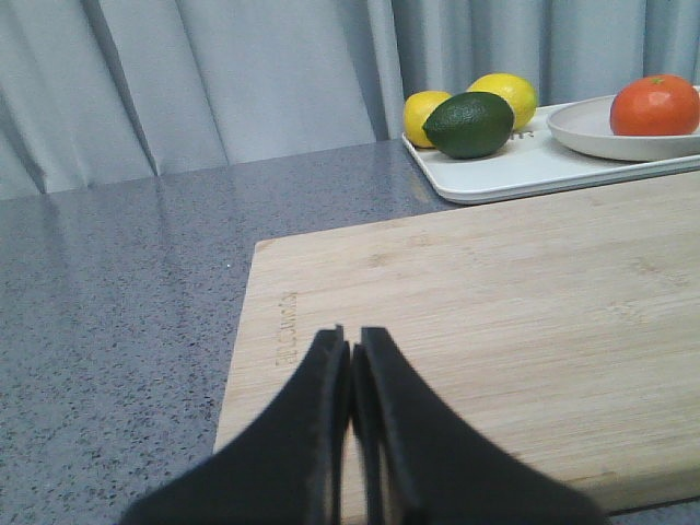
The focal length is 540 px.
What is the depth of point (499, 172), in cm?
49.4
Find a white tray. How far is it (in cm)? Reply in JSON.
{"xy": [533, 164], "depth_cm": 50.2}
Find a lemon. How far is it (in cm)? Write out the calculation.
Position in the image: (509, 86)
Edges: (485, 75), (533, 115)
Span in pixels = √((533 − 485)² + (115 − 75)²) = 62 px
Actual span ≈ 7.0 cm
Depth = focal length × actual span / span in pixels = 540 × 7.0 / 62 = 61.0 cm
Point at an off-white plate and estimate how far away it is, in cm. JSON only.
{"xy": [570, 119], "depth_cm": 57.6}
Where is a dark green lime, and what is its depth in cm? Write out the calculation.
Position in the image: (470, 126)
Edges: (423, 125), (512, 125)
Span in pixels = 512 − 423 = 89 px
Actual span ≈ 8.5 cm
Depth = focal length × actual span / span in pixels = 540 × 8.5 / 89 = 51.6 cm
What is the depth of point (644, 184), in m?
0.383
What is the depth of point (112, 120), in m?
0.636
